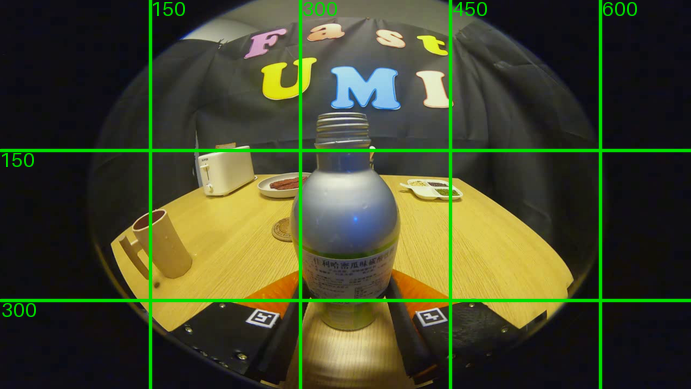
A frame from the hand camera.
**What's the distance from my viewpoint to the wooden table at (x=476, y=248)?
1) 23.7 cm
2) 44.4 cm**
1) 23.7 cm

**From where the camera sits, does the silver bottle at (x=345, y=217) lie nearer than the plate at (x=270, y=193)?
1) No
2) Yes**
2) Yes

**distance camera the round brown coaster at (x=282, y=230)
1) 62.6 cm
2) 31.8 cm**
2) 31.8 cm

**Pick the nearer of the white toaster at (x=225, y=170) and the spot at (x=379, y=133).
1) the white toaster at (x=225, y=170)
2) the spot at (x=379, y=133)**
1) the white toaster at (x=225, y=170)

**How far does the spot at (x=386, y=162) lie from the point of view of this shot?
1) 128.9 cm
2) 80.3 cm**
2) 80.3 cm

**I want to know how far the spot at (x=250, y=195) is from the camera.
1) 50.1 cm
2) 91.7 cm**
1) 50.1 cm

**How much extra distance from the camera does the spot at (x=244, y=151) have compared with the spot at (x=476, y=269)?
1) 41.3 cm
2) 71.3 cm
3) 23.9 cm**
1) 41.3 cm

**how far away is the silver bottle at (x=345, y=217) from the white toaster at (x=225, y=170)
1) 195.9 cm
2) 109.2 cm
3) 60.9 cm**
3) 60.9 cm

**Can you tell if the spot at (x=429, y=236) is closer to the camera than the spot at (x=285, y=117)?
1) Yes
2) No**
1) Yes

